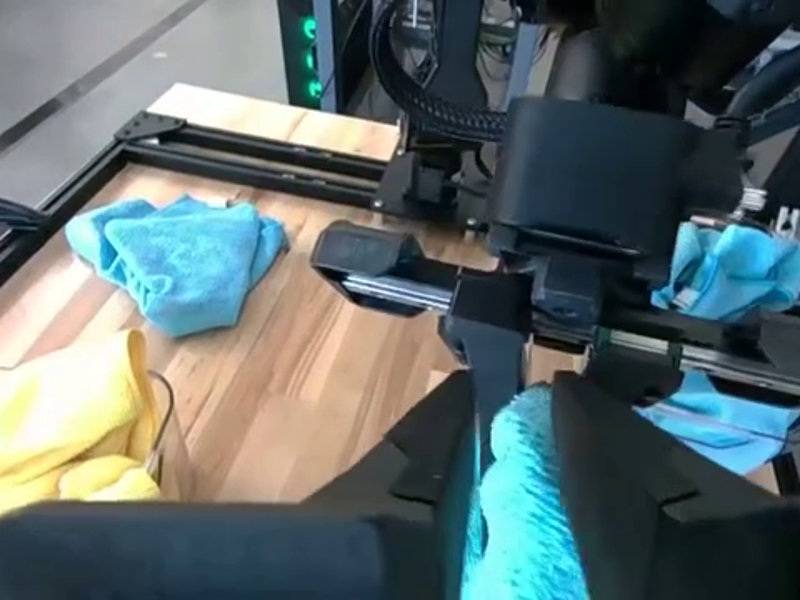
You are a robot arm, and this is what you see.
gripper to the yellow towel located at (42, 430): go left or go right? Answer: Left, as far as I can tell.
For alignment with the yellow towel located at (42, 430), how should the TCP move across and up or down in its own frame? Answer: Go 0.248 metres left and 0.112 metres down.
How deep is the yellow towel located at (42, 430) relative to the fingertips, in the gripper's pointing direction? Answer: 0.158 metres more.
